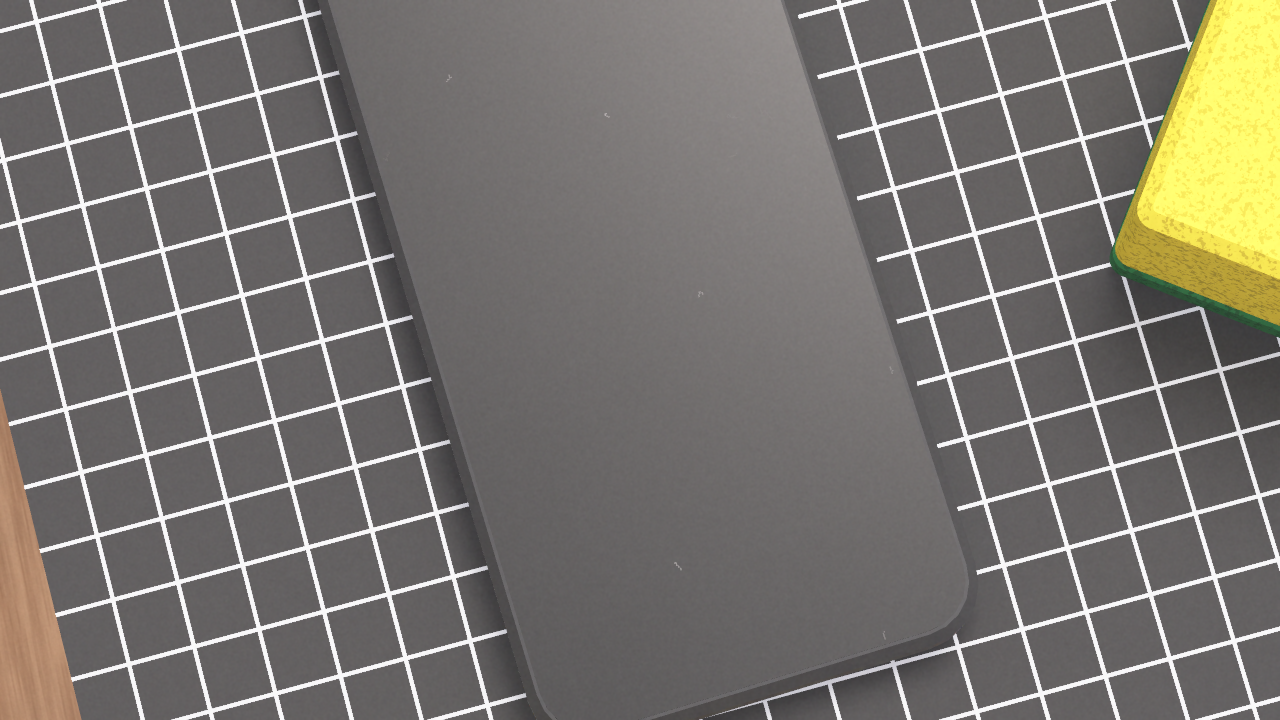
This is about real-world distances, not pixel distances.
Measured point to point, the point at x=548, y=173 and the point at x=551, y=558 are six centimetres apart.
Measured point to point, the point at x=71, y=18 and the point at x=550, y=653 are twelve centimetres apart.
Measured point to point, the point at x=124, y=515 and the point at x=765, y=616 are ten centimetres apart.
